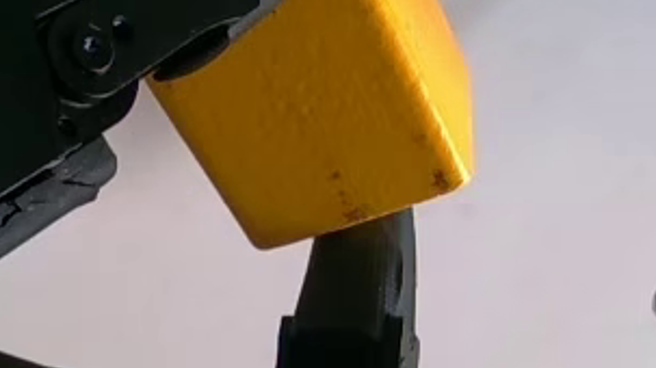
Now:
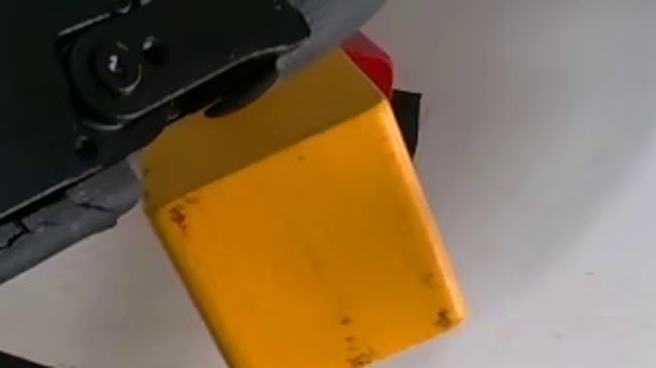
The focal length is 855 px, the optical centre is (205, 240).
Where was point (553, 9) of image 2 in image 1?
out of view
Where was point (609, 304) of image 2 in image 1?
out of view
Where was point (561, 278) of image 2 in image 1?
out of view
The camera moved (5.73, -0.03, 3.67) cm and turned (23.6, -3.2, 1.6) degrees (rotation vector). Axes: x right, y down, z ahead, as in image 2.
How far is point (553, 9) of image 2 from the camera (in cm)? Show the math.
Same point in image 1: out of view, so can't triangulate
Depth by eye ≈ 23.3 cm
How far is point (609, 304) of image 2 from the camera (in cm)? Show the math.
Same point in image 1: out of view, so can't triangulate
Depth by eye ≈ 27.3 cm
